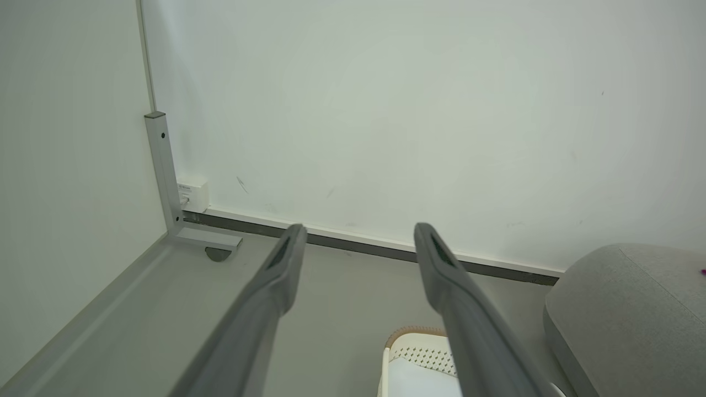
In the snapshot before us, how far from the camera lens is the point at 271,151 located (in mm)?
739

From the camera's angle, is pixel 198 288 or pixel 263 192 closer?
pixel 198 288

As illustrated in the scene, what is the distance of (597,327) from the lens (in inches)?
20.38

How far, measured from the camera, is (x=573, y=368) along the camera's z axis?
0.559 meters

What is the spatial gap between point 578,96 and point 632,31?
0.528 feet

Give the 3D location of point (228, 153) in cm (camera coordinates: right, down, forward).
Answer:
(-35.4, -16.3, 75.0)

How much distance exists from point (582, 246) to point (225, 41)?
116.1cm

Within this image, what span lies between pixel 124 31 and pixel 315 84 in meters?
0.374

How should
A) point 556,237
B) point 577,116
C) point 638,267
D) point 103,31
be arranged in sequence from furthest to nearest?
point 556,237 > point 577,116 > point 638,267 > point 103,31

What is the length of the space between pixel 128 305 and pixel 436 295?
29.91 inches

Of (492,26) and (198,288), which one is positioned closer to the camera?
(492,26)

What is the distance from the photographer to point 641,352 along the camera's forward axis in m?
0.428

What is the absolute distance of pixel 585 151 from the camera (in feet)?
2.239

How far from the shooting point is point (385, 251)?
0.879m

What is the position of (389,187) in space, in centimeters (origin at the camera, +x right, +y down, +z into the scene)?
(10.1, -6.6, 77.2)

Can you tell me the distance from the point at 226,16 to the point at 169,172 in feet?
1.250

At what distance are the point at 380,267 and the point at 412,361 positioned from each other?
0.340 m

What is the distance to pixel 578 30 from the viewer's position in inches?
21.82

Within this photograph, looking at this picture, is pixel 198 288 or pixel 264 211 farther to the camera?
pixel 264 211

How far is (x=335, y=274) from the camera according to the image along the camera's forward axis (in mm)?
784

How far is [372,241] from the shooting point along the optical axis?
2.806 feet

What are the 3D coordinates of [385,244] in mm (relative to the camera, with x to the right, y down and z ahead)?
(100, 108, 858)

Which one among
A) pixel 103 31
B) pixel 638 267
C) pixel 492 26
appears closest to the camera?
pixel 103 31
